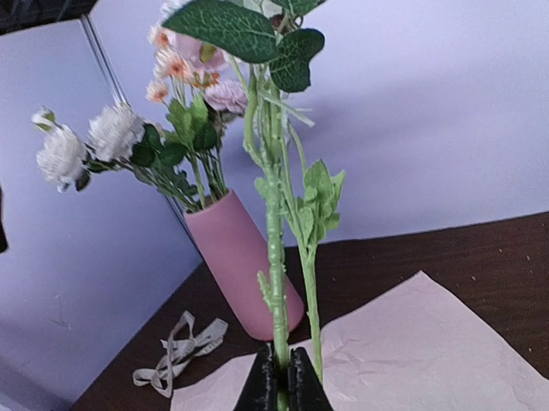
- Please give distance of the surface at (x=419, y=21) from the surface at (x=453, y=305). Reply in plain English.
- The distance separating the surface at (x=419, y=21) and the surface at (x=453, y=305) is roughly 48.0 cm.
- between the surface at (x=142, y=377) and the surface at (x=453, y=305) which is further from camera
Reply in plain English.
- Checking the surface at (x=142, y=377) against the surface at (x=453, y=305), the farther from the camera turns out to be the surface at (x=142, y=377).
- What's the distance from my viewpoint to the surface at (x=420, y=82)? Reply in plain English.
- The depth of the surface at (x=420, y=82) is 45.7 cm.
